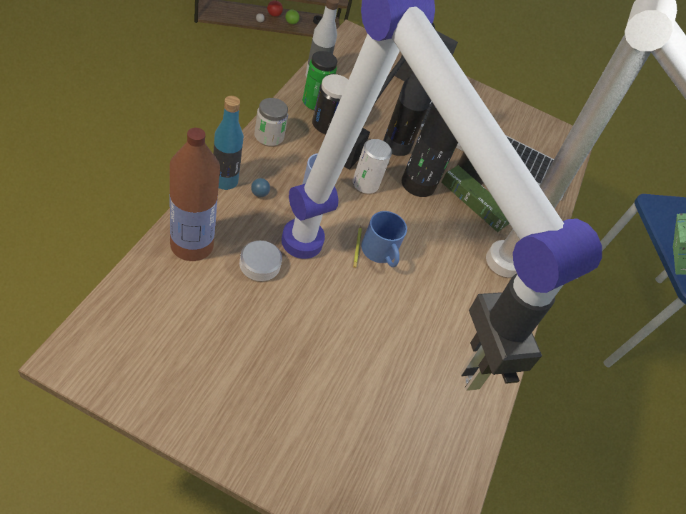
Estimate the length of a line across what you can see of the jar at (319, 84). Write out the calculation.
Physical size: about 14.6 cm
Opposite edges: (314, 109), (326, 52)
Size in pixels = sqrt((326 - 314)^2 + (109 - 52)^2) = 58 px
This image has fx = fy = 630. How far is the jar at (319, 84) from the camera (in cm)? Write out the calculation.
Distance from the camera = focal length * physical size / size in pixels = 630 * 14.6 / 58 = 158.6 cm
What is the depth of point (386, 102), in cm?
172.8
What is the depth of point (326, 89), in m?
1.501
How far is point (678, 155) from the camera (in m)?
3.108
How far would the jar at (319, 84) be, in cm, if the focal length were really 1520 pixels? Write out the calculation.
Distance from the camera = focal length * physical size / size in pixels = 1520 * 14.6 / 58 = 382.6 cm
